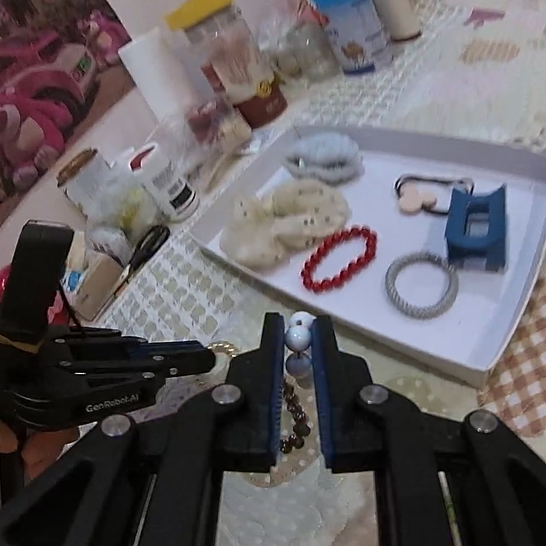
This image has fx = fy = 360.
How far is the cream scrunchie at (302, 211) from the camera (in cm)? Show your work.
Real size ~ 13.3 cm
Edges: (221, 247), (343, 196)
Size in the image = sqrt((343 - 221)**2 + (247 - 196)**2) = 132 px
Distance from the camera = focal length * real size / size in the image = 360 * 13.3 / 132 = 36.3 cm
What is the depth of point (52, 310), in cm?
41.6
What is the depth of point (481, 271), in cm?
24.6
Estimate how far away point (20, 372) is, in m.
0.133
